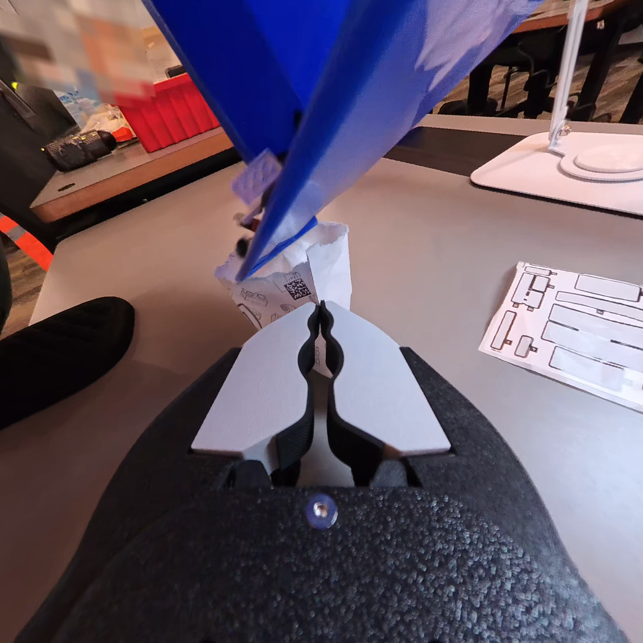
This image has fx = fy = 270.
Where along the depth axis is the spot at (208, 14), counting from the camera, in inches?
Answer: Approximately 5.4 in.
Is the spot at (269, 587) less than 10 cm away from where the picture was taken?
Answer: Yes.
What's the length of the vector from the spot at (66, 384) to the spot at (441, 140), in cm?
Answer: Approximately 58.6 cm.
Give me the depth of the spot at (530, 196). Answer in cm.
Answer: Approximately 28.5 cm.
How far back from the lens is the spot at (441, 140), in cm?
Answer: Approximately 44.3 cm.
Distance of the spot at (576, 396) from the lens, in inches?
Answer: Approximately 5.9 in.
